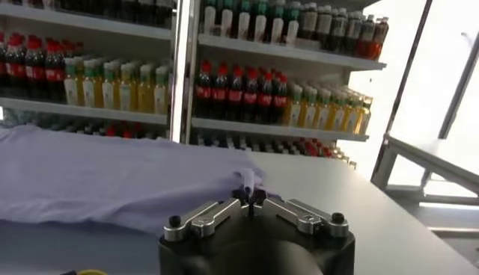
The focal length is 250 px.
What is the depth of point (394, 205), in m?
0.471
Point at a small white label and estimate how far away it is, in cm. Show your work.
Pixel: (107, 87)
Opposite edges: (107, 83), (107, 108)
Size in pixels = 108 - 83 = 25 px
Physical size: about 10.9 cm
Depth = focal length * physical size / size in pixels = 250 * 10.9 / 25 = 109.0 cm
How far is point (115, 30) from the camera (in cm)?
99.9
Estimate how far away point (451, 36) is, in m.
1.797
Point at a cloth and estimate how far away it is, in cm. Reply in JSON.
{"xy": [77, 178], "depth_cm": 40.7}
